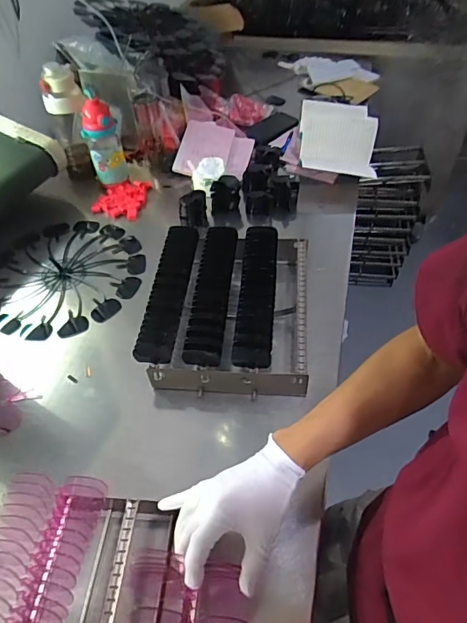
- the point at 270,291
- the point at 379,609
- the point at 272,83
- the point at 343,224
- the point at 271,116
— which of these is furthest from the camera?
the point at 272,83

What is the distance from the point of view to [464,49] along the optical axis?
1.532 meters

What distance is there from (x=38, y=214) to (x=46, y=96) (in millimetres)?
255

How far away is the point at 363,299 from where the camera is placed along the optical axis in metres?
1.984

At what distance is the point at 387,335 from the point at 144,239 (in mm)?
1298

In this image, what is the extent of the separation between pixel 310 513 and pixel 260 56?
4.895ft

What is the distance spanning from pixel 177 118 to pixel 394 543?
1.087 m

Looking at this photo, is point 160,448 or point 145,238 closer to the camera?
point 160,448

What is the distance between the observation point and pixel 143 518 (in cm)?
60.9

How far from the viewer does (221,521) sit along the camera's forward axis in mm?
458

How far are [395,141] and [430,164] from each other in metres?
0.217

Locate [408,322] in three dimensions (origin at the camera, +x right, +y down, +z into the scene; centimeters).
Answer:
(75.7, 4.7, 196.4)

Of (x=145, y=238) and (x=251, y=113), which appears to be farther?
(x=251, y=113)

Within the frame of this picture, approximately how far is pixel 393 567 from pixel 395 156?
1.598 meters

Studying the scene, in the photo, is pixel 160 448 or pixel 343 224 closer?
pixel 160 448

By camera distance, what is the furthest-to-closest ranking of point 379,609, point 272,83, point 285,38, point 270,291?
point 285,38, point 272,83, point 270,291, point 379,609

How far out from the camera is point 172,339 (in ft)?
2.316

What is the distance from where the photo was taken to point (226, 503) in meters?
0.460

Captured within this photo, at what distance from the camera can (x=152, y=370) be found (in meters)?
0.697

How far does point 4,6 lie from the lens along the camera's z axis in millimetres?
1059

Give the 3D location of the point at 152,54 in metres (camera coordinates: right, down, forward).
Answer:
(-0.198, -0.624, 1.100)

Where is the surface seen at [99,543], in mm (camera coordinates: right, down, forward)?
(-170, 293, 570)

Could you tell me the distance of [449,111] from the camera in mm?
1676
